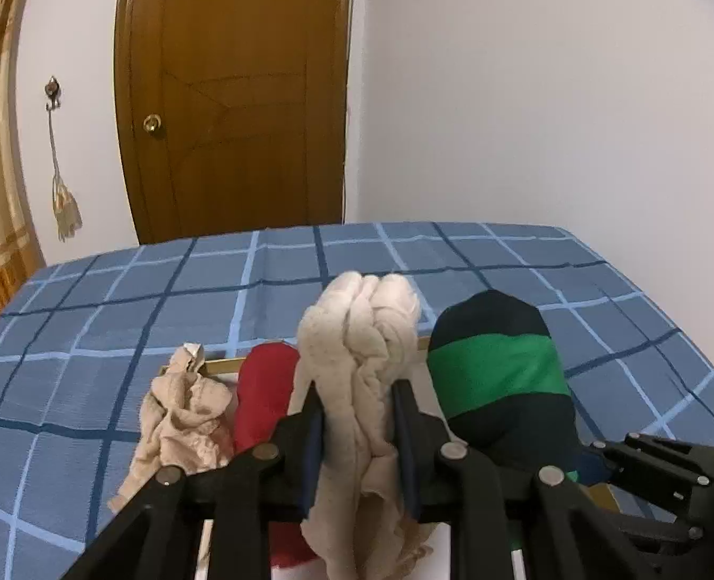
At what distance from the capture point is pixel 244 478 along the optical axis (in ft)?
0.218

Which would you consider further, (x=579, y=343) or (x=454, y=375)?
(x=579, y=343)

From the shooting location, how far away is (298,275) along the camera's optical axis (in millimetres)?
407

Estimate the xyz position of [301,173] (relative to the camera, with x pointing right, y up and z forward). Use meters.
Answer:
(-0.230, 0.489, 1.286)

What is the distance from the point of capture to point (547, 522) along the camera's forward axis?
48mm

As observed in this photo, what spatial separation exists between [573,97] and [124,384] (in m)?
0.901

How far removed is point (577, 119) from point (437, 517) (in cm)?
77.4

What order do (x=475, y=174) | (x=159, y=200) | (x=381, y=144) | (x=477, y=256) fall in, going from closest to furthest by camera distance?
1. (x=477, y=256)
2. (x=475, y=174)
3. (x=159, y=200)
4. (x=381, y=144)

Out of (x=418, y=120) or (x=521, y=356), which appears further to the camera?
(x=418, y=120)

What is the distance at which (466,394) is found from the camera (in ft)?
0.466

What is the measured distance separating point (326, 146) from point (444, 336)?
1291 millimetres

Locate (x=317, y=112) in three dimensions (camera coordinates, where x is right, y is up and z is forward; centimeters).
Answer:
(-16.2, 72.7, 117.7)

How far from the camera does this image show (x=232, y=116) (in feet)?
3.326

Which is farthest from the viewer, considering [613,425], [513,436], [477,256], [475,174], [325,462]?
[475,174]

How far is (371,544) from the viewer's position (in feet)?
0.282

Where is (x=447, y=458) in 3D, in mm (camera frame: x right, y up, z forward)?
(23, -43, 72)

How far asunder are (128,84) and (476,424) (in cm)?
128.6

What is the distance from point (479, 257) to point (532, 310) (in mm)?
334

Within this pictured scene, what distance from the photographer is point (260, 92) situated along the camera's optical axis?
1019mm

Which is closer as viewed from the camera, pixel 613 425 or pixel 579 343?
pixel 613 425

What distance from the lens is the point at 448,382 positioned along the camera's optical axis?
151 millimetres

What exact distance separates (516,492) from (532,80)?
2.779ft

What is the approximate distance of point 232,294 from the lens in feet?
1.212
